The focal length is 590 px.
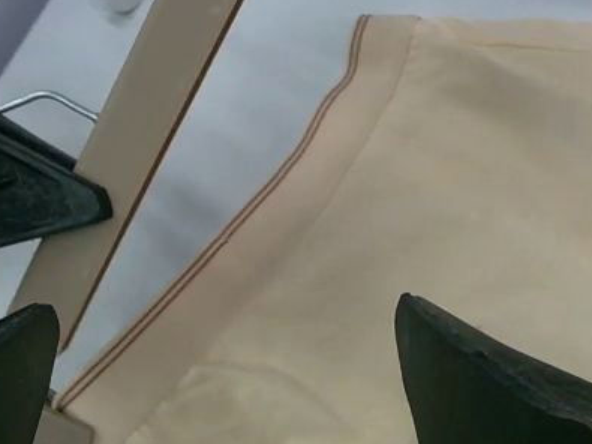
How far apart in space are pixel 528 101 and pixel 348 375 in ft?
0.515

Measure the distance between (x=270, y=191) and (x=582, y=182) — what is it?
6.37 inches

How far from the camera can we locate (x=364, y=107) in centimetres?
33.9

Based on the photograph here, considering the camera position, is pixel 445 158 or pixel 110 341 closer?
pixel 445 158

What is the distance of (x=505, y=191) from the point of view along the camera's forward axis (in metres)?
0.283

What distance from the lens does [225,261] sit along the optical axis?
349mm

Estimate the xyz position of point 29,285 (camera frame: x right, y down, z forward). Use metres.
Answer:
(-0.106, 0.025, 0.226)

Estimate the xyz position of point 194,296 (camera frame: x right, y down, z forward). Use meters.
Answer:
(-0.061, 0.045, 0.352)

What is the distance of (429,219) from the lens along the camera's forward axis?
29.6cm

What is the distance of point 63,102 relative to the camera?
1.612 feet

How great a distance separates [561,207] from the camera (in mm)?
269

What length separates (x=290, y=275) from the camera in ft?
1.064

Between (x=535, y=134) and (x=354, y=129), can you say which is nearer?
(x=535, y=134)

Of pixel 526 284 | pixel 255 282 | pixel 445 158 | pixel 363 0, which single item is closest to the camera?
pixel 526 284

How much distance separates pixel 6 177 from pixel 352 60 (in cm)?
21.6

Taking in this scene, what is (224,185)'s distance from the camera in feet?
1.220

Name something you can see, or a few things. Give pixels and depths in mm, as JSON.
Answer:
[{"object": "cloth", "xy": [453, 186], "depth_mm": 296}]

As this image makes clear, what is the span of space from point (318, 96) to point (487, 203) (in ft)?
0.410
